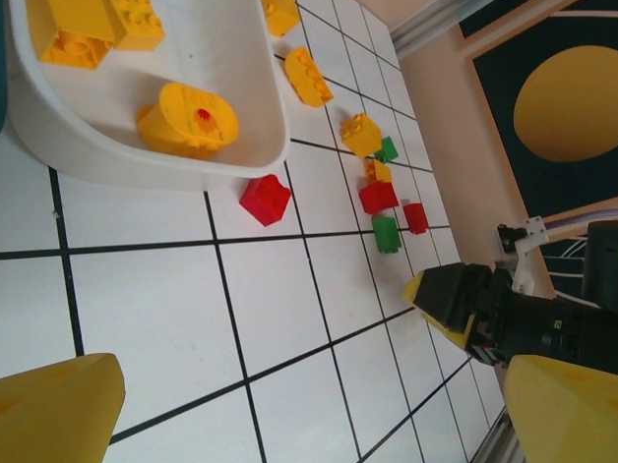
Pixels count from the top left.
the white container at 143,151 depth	7.2 in
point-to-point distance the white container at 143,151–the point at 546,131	25.7 in
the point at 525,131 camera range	25.4 in
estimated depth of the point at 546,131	24.7 in
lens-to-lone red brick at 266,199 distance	12.2 in
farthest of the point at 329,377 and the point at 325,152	The point at 325,152
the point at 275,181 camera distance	12.6 in
